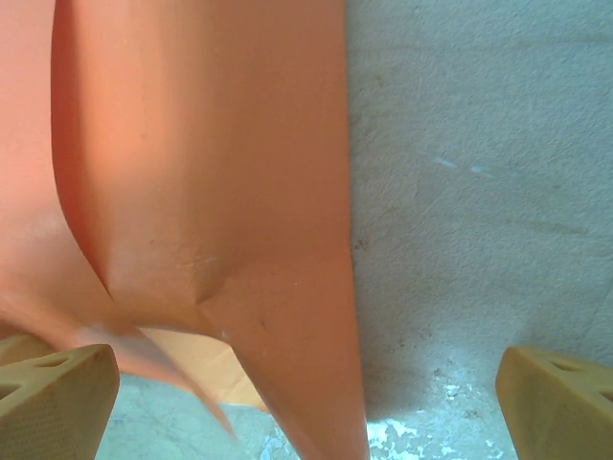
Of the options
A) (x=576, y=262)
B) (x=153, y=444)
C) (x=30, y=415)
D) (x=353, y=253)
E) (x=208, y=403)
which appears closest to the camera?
(x=30, y=415)

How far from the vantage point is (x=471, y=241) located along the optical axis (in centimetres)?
10.3

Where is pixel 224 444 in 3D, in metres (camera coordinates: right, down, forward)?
(-0.034, 0.091, 0.158)

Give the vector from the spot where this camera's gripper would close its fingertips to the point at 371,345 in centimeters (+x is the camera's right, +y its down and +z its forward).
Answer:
(2.1, 0.4, 2.7)

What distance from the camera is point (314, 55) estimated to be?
0.376 feet

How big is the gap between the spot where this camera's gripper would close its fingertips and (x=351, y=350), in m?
0.031

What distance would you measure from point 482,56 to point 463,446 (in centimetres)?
10.9

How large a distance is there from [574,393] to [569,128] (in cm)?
6.0

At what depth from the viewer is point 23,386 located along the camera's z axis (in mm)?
71

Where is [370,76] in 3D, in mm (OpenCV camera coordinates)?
(20, -46, 114)

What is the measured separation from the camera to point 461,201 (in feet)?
0.340

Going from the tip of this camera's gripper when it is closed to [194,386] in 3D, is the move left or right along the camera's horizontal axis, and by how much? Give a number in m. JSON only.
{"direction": "left", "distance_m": 0.047}

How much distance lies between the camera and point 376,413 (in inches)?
4.80

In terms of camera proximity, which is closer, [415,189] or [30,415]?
[30,415]

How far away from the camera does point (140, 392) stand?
185 mm

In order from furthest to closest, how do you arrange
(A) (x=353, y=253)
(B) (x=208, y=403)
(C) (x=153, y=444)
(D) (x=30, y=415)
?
(C) (x=153, y=444) > (B) (x=208, y=403) > (A) (x=353, y=253) > (D) (x=30, y=415)

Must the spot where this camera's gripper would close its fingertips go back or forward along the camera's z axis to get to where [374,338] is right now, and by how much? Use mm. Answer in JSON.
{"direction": "forward", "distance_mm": 26}

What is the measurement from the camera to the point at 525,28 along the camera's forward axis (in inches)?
3.65

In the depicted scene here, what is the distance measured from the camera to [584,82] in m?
0.088

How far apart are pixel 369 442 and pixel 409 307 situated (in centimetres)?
4.9

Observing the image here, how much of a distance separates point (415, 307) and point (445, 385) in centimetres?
2.4

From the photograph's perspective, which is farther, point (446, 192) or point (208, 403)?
point (208, 403)

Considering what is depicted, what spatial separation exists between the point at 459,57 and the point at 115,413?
0.733ft

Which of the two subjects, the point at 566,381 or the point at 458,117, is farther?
the point at 458,117

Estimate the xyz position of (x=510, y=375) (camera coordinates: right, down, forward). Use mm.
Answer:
(49, 35, 89)

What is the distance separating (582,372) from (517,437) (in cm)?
2.3

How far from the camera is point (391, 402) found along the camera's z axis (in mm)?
119
